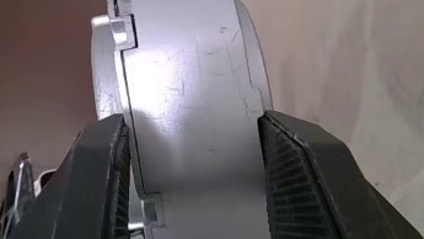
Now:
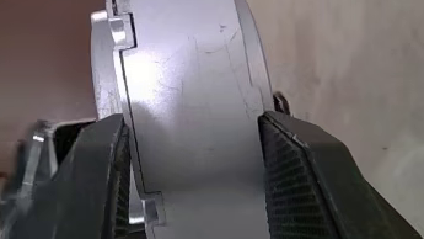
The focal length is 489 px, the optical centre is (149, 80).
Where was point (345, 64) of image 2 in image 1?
[340, 105]
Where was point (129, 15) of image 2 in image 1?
moved
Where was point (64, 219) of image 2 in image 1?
on the gripper
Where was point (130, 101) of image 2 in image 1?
moved
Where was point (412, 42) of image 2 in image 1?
[395, 85]
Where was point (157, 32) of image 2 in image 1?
moved
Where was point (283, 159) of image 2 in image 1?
on the gripper
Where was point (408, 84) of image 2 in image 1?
[394, 124]
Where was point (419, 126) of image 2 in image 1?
[405, 163]
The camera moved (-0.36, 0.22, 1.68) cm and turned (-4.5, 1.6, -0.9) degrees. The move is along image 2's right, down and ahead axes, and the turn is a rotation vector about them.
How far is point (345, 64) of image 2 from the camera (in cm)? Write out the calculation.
Same point in image 1: (340, 105)
Lens distortion: small
Without the rotation = (340, 105) rotated by (4.5, -1.6, 0.9) degrees = (324, 69)
Disparity in x = 324 - 345 = -21 px
Pixels from centre = 324 - 149 = 175 px
Depth = (focal length * move right - pixels from centre * move ahead) / disparity = (489 * (-0.36) - 175 * 1.68) / (-21) = (-176.04 - 294) / (-21) = -470.04 / (-21) = 22.4 cm
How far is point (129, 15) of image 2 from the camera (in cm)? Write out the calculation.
Same point in image 1: it moved, so can't triangulate
Depth ≈ 10.6 cm
